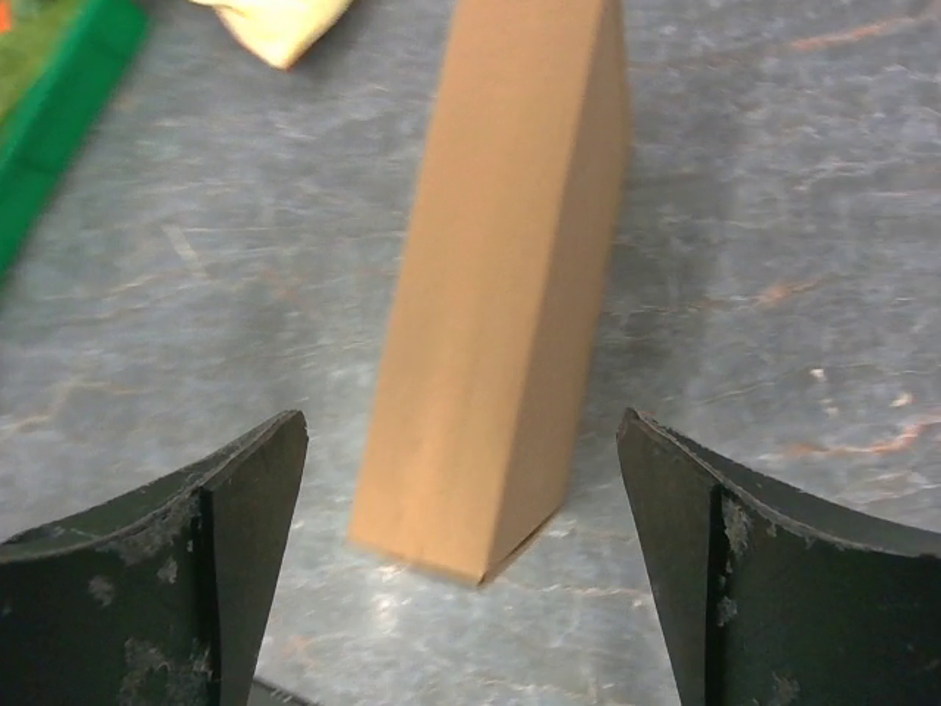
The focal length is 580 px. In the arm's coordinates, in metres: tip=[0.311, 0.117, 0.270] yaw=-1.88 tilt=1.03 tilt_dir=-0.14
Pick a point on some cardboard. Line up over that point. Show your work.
Cardboard: at (518, 197)
Where the gripper would land: (515, 424)
Offset right in the image ~ 0.003 m
Offset up in the image ~ 0.091 m
Image right, in the arm's axes = (cos(yaw), sin(yaw)) = (cos(-1.88), sin(-1.88)) = (-0.304, -0.953)
Image up, in the arm's axes = (-sin(yaw), cos(yaw)) = (0.953, -0.304)
Move = offset right * image right + offset up * image up = 0.003 * (-0.304, -0.953) + 0.091 * (0.953, -0.304) = (0.086, -0.031) m
Target = tip + move = (0.311, 0.117) + (0.086, -0.031) = (0.397, 0.086) m
Distance to move = sqrt(0.086**2 + (-0.031)**2) = 0.091 m
Lined up before moving (within 0.02 m)? 0.091 >= 0.02, so no
